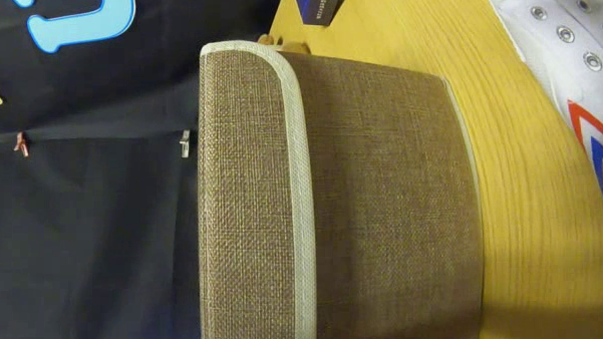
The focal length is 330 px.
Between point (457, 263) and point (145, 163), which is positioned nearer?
point (457, 263)

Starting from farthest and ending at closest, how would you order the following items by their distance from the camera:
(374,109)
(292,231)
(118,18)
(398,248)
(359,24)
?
1. (118,18)
2. (359,24)
3. (374,109)
4. (398,248)
5. (292,231)

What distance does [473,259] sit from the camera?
0.189m

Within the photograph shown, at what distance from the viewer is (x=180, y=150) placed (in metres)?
1.130

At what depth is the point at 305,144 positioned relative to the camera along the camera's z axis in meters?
0.151

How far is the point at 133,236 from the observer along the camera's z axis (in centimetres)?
98.1

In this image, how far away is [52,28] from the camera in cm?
61.4

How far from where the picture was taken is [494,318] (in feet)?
0.573

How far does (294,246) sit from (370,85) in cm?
13.5

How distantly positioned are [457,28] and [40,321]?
1.367 m

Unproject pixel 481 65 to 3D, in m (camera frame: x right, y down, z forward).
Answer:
(0.137, -0.094, 0.208)

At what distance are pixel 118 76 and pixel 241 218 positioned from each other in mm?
1003

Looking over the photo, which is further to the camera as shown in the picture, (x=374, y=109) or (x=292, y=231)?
(x=374, y=109)

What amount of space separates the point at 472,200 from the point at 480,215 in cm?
1.3

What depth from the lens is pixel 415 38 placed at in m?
0.277

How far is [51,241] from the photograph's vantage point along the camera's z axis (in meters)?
0.885

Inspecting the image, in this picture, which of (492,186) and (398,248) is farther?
(492,186)

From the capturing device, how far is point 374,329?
0.496ft

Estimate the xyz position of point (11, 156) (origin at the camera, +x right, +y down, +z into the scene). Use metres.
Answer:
(-1.119, -0.127, 0.938)

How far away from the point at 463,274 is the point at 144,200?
1.068 m

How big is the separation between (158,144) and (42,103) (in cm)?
48.0

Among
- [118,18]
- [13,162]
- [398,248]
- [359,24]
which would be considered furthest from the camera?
[13,162]

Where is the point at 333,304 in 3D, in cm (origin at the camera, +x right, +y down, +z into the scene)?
(1.8, 7.4, 14.8)
